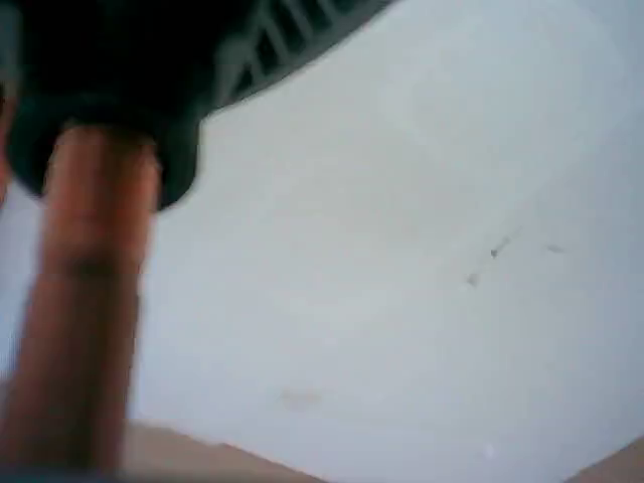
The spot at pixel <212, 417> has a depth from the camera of 16.3 cm.
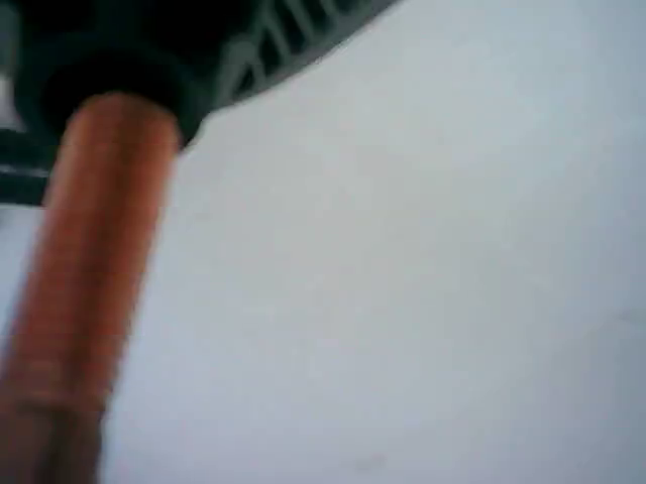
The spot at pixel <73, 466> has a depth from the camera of 4.7 cm.
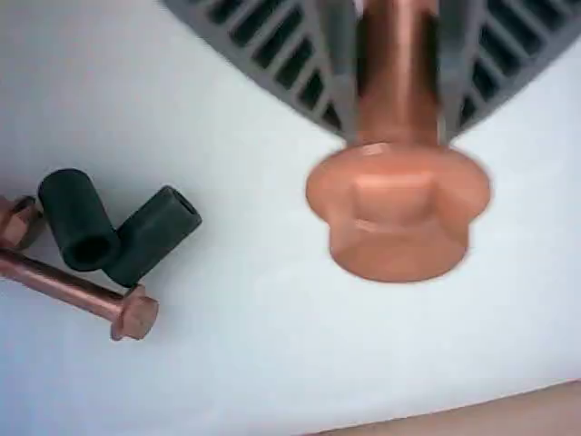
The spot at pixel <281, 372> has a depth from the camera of 31.2 cm.
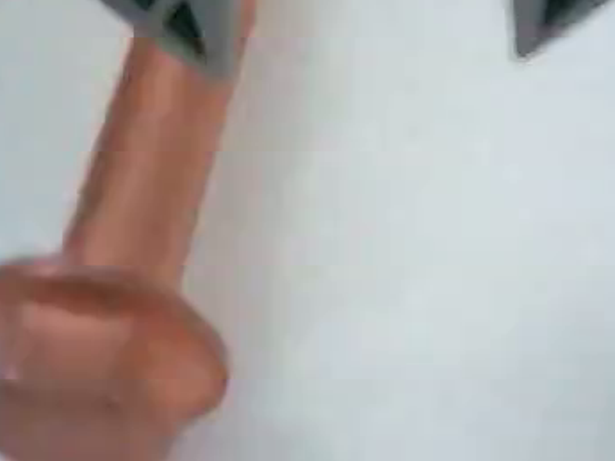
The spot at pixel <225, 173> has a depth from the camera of 16.9 cm.
